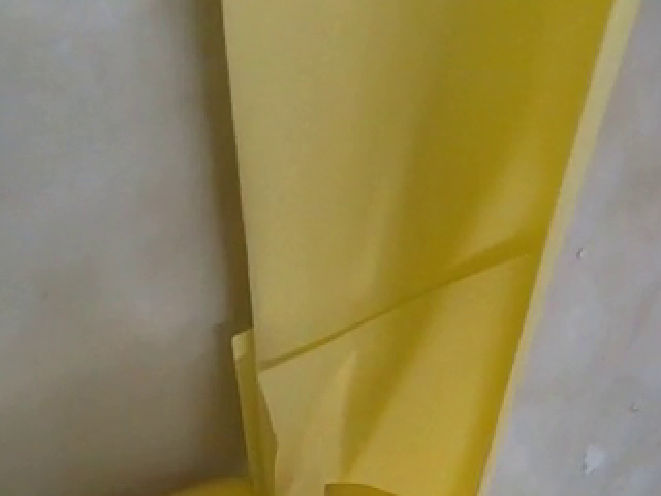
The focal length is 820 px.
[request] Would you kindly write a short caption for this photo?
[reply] A close-up of folded yellow paper against a pale, mottled surface.
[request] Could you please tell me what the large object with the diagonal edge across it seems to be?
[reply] It looks like a piece of folded yellow paper, possibly a paper plane.
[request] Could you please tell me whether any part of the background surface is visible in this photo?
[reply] Yes, the background surface is visible on both the left and right sides.
[request] From the camera, how far is the surface at (222, 224)? [mm] A rough figure will do.
[reply] ~86 millimeters.
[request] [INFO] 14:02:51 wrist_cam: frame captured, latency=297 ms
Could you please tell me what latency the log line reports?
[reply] The log line reports a latency of 297 ms.
[request] In this picture, how far from the camera is the surface at (589, 484)? [mm] A rough figure will do.
[reply] ~162 millimeters.
[request] Find the depth of the plane @ (422, 34). [mm] A rough figure will do.
[reply] ~97 millimeters.
